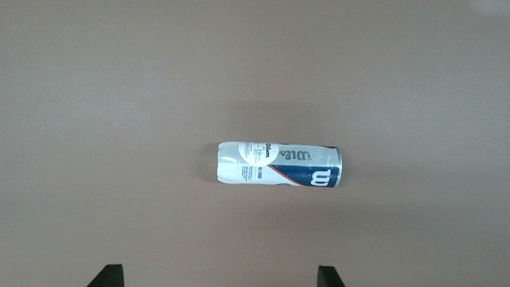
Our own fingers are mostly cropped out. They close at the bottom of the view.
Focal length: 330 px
Operator: Approach-axis distance from fingertips to the can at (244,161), please. Answer in cm. Digits only.
Robot: 39.5
Operator: Follow the gripper's pointing line: does it get within 2 cm of the can? Reply YES or NO.
Robot: NO.
